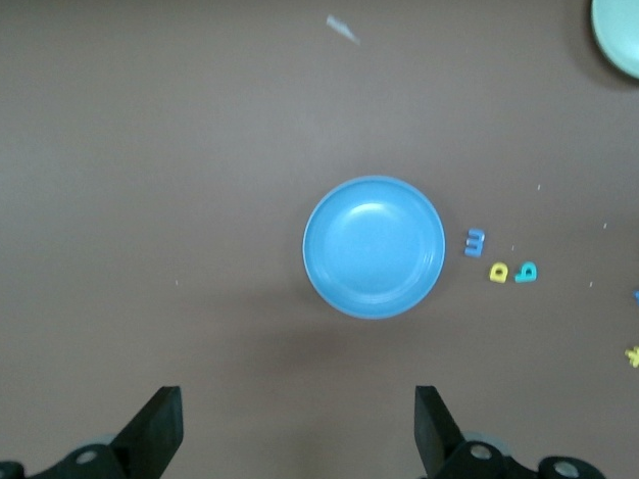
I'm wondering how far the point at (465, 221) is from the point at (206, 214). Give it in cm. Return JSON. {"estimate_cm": 37.2}
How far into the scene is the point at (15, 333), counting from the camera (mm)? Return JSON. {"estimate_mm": 599}
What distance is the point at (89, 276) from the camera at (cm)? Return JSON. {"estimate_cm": 58.7}
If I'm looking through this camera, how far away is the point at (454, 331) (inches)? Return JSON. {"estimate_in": 22.9}
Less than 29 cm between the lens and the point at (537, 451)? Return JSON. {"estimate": false}
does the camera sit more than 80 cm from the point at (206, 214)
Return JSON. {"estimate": false}
